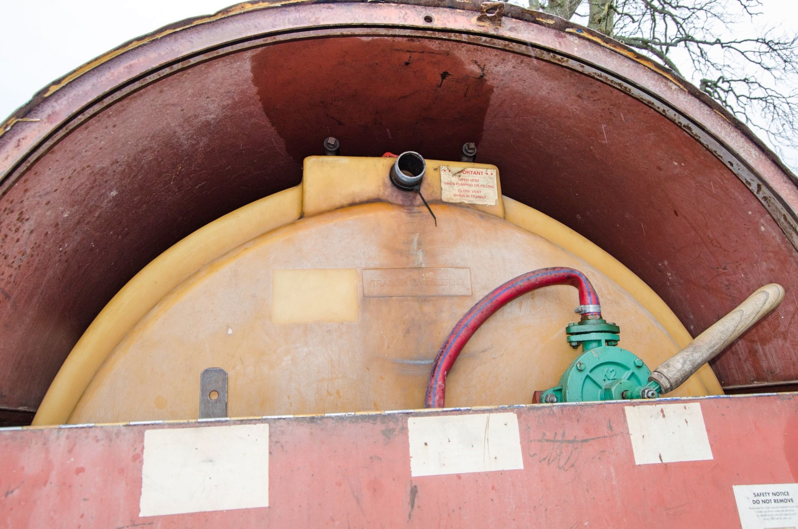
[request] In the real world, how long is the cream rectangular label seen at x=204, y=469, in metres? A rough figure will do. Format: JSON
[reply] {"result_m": 0.2}
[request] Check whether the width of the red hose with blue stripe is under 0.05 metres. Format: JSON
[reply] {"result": true}
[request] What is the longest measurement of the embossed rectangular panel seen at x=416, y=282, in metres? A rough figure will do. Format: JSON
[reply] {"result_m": 0.2}
